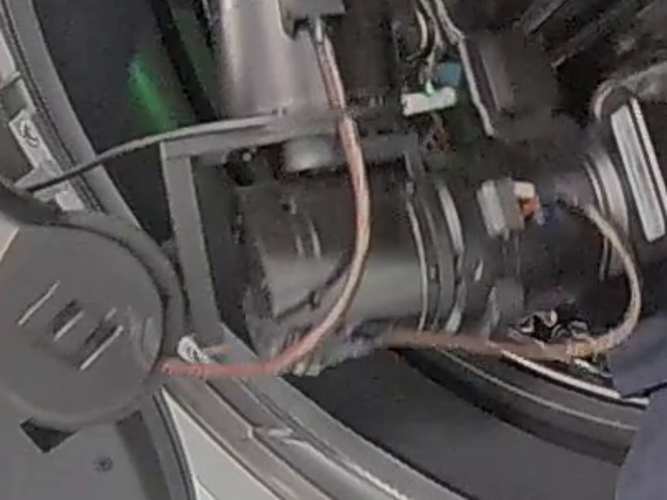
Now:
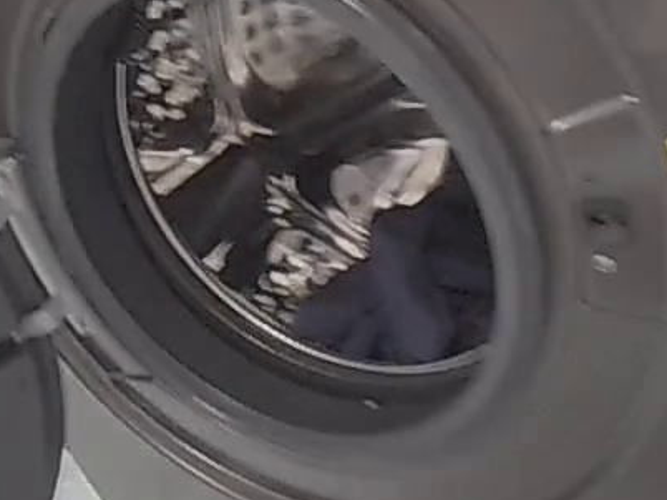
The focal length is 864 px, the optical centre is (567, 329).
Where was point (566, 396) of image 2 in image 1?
out of view
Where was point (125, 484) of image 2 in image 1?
out of view
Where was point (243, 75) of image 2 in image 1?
out of view
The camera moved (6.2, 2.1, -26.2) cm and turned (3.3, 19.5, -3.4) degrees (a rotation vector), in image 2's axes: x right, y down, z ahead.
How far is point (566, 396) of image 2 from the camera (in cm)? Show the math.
In image 1: out of view, so can't triangulate
Depth ≈ 44.3 cm
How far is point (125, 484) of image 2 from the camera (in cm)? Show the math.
In image 1: out of view, so can't triangulate
Depth ≈ 64.0 cm
